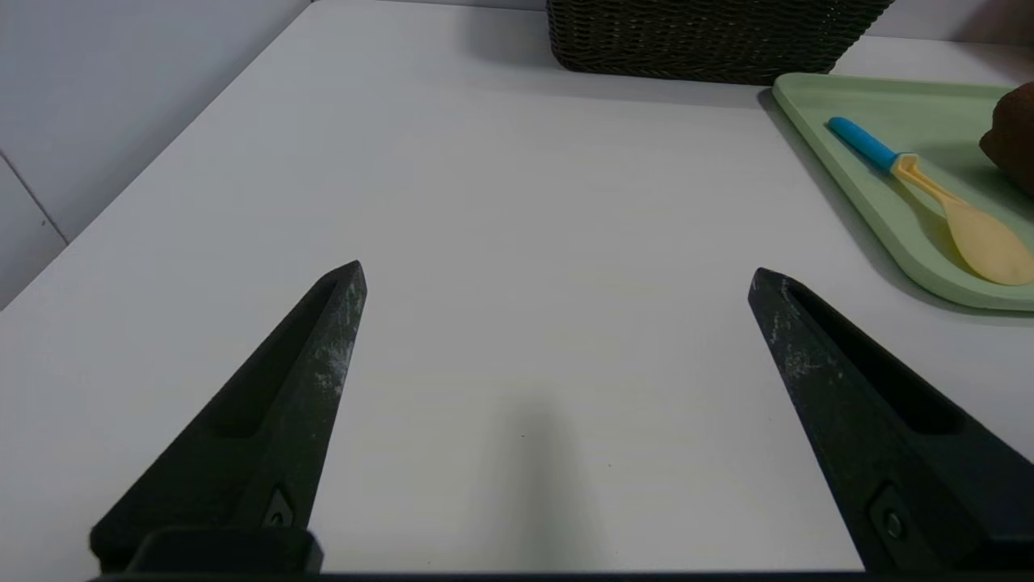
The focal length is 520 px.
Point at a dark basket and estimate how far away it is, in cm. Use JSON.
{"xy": [727, 41], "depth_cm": 40.9}
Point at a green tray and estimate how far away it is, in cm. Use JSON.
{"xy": [927, 118], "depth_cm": 40.8}
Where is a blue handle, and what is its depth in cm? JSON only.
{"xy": [852, 134], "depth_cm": 36.5}
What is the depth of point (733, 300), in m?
0.252
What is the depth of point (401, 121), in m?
0.363
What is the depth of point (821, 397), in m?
0.095
